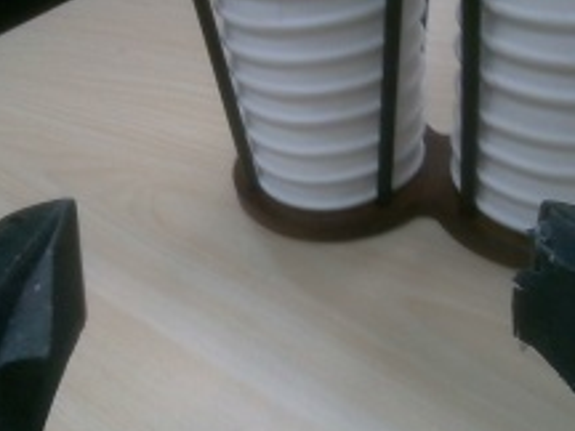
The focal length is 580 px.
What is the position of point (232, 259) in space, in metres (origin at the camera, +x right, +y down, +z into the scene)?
(-0.026, 0.021, 0.274)

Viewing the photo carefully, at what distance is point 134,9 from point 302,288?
1.338 ft

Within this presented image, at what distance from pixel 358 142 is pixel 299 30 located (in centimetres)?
5.8

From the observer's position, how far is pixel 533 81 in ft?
0.648

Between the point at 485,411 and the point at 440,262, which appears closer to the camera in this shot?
the point at 485,411

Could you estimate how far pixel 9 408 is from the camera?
0.067m

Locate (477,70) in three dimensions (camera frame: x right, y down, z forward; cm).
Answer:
(6.8, -5.2, 20.9)

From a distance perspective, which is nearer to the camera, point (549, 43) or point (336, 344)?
point (549, 43)

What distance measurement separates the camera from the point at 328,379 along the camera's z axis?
0.720 feet

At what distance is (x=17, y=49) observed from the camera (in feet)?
1.714

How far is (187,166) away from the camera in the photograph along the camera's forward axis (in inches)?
13.20

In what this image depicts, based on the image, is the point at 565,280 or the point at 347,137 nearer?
the point at 565,280

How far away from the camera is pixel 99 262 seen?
28.5 centimetres

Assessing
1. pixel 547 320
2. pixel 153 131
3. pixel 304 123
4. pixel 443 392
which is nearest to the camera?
pixel 547 320

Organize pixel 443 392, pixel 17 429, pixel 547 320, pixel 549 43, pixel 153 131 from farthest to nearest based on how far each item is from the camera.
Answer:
pixel 153 131 > pixel 443 392 > pixel 549 43 > pixel 547 320 > pixel 17 429

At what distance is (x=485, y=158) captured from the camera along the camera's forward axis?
0.232m

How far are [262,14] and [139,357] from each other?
0.146 metres

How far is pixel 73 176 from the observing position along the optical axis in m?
0.345

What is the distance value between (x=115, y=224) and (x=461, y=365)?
7.30 inches

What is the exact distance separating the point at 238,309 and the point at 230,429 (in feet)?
0.179

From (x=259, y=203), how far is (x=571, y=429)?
6.11 inches

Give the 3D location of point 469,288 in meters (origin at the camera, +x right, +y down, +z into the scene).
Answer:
(0.073, 0.029, 0.242)

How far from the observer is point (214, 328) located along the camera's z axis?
0.244 meters
